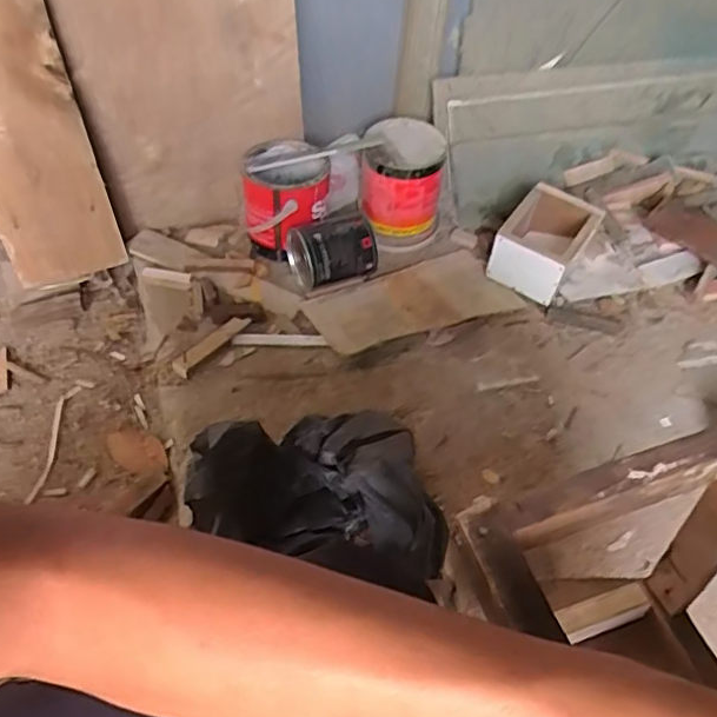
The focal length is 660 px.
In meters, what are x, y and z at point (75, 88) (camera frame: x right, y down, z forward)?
(-0.448, -0.427, 1.017)

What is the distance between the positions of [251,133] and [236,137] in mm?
33

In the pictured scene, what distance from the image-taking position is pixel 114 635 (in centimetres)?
25.3

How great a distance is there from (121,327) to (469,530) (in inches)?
34.95

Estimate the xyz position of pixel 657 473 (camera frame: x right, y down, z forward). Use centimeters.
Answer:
(15.9, 6.1, 35.5)

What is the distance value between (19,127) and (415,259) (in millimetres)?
672

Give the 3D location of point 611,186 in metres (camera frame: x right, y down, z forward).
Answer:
(0.503, -0.342, 1.300)

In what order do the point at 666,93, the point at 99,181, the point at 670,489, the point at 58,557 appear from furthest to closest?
the point at 666,93 > the point at 99,181 > the point at 670,489 > the point at 58,557

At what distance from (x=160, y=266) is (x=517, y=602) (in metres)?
0.948

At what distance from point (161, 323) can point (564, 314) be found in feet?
2.208

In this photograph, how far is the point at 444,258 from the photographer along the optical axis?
1.190m

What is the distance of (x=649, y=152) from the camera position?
1334mm

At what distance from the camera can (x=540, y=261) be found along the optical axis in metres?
1.065

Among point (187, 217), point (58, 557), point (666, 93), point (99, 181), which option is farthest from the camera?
point (666, 93)

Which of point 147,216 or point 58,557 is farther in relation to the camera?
point 147,216

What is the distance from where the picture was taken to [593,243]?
1.223 metres

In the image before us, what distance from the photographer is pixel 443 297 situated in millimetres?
1116

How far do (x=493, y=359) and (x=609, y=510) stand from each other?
0.699 m

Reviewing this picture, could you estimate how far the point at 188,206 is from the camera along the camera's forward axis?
1221mm

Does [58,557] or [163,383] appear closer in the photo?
[58,557]

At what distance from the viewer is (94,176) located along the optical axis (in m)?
1.065

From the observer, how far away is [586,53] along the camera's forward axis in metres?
1.294
